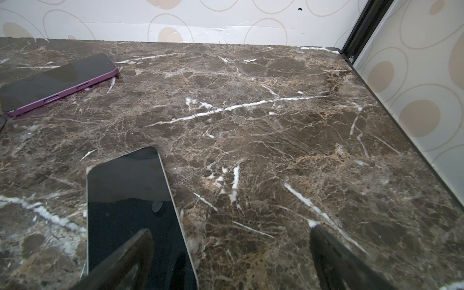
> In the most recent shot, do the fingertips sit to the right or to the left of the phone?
right
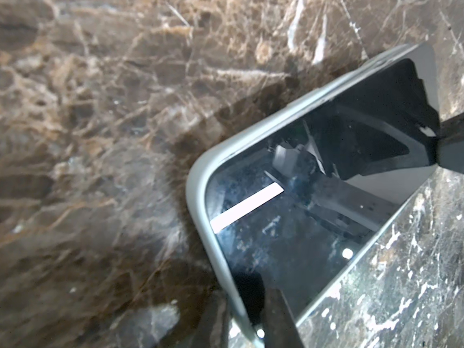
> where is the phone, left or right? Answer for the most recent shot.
right
